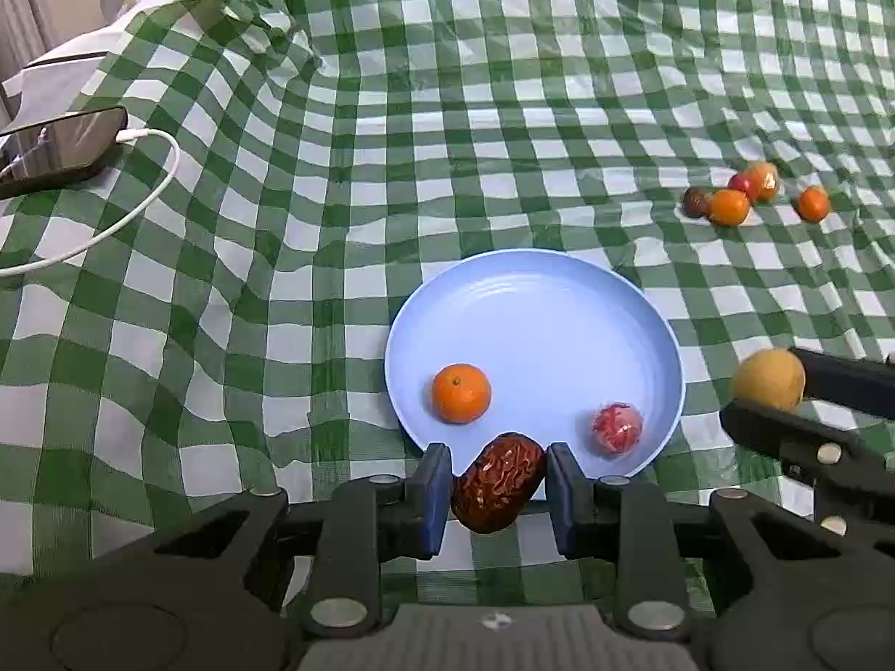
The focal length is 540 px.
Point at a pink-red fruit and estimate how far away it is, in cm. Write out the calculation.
Location: (617, 426)
Edges: (616, 402), (616, 455)
Size in the image = 455 − 402 = 53 px
Real size ≈ 3.3 cm
Distance from the camera = focal length × real size / size in the image = 540 × 3.3 / 53 = 33.6 cm
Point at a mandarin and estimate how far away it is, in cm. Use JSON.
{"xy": [461, 394], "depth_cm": 32.8}
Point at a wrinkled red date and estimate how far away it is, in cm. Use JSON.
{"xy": [499, 483], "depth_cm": 13.4}
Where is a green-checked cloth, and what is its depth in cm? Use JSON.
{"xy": [517, 80], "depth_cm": 60.7}
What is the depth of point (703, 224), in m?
0.490
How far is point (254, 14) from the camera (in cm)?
45.0
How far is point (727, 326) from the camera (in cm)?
40.7
